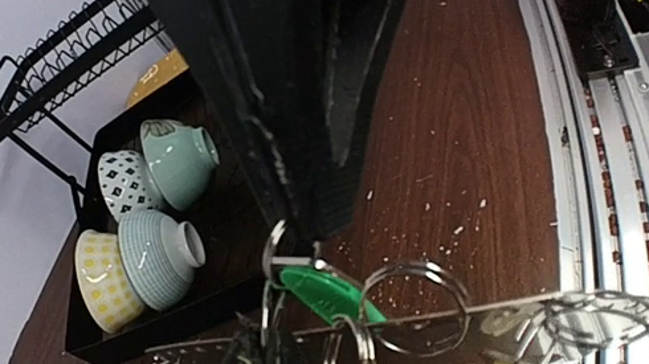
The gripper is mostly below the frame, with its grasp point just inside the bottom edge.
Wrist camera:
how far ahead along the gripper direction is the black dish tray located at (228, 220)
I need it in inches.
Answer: 13.6 in
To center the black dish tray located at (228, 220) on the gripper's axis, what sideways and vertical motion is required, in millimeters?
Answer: left by 44 mm, down by 231 mm
